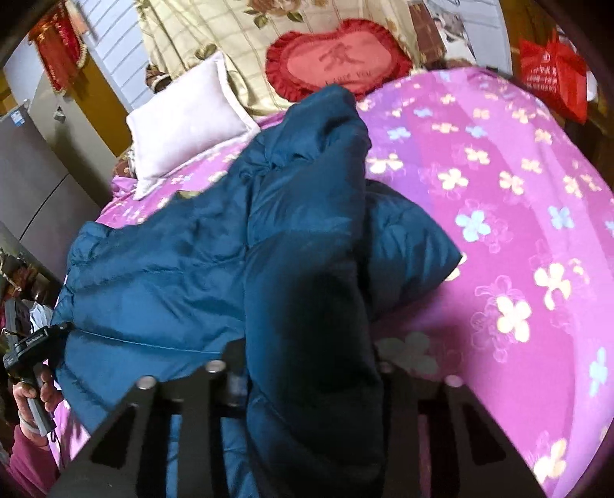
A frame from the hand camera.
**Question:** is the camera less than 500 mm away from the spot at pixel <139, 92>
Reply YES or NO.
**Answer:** NO.

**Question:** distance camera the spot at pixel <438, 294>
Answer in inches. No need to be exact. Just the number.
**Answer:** 6

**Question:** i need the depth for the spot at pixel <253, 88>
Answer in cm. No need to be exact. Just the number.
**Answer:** 60

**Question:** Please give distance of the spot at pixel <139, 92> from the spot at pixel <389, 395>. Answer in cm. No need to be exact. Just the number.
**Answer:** 135

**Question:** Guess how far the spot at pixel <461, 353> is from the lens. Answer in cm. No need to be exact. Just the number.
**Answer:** 12

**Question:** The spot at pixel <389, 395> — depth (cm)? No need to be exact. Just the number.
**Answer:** 6

